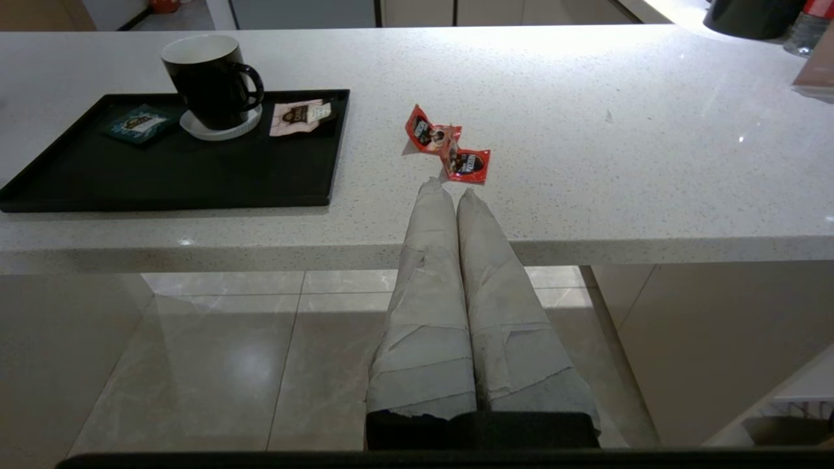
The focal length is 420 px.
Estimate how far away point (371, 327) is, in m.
1.403
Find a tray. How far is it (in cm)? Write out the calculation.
Location: (195, 172)
Edges: (39, 154), (339, 148)
Size in the image = sqrt((339 - 39)^2 + (154 - 148)^2) = 300 px
True size: about 35.0 cm
Depth = focal length * true size / size in the image = 420 * 35.0 / 300 = 49.0 cm
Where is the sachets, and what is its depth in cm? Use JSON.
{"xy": [432, 130], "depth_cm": 52.8}
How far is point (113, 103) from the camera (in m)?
0.598
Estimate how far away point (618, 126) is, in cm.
54.3
